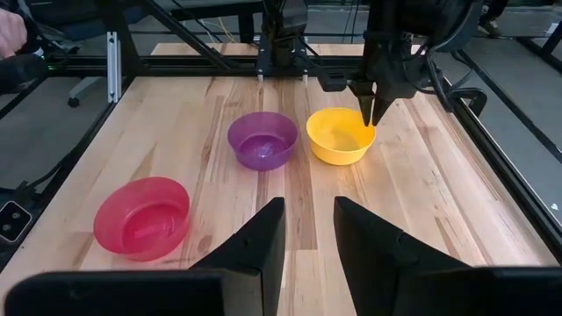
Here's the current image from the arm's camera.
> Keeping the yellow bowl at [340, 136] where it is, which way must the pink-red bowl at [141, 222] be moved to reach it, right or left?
Right
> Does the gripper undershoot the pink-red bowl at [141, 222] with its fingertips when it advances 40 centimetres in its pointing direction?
No
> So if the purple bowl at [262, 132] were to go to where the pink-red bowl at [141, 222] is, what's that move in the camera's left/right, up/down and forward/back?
16.1 centimetres left, 14.2 centimetres down, 13.4 centimetres back
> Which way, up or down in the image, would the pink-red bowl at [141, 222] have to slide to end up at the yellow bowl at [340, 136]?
Up
